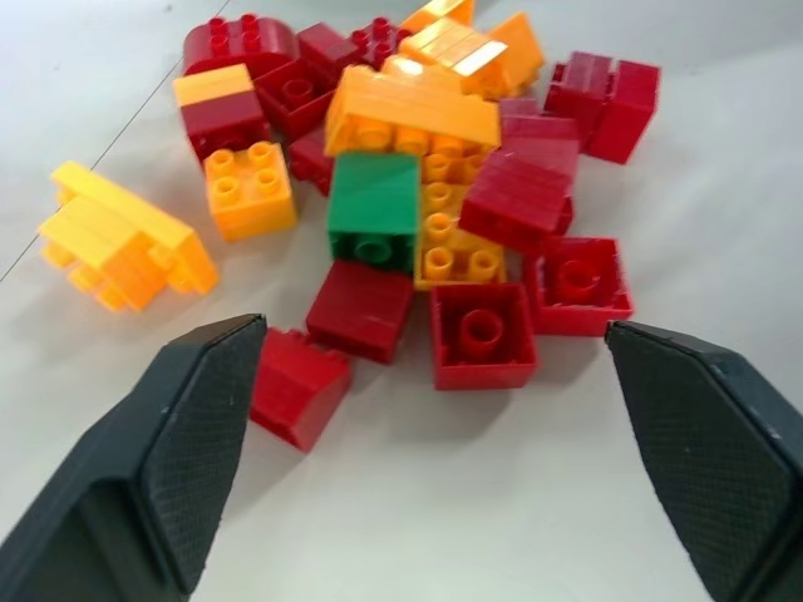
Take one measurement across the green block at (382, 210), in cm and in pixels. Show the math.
Actual size ~ 2.9 cm
Edge pixels: (330, 206), (418, 214)
Size in pixels = sqrt((418 - 330)**2 + (214 - 206)**2) = 88 px
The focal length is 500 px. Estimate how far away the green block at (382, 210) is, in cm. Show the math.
Distance from the camera = focal length * actual size / size in pixels = 500 * 2.9 / 88 = 16.5 cm
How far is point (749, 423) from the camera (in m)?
0.06
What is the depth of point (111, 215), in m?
0.16
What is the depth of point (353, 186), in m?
0.17
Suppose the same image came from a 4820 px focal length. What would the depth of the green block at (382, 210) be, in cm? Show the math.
Distance from the camera = focal length * actual size / size in pixels = 4820 * 2.9 / 88 = 158.8 cm
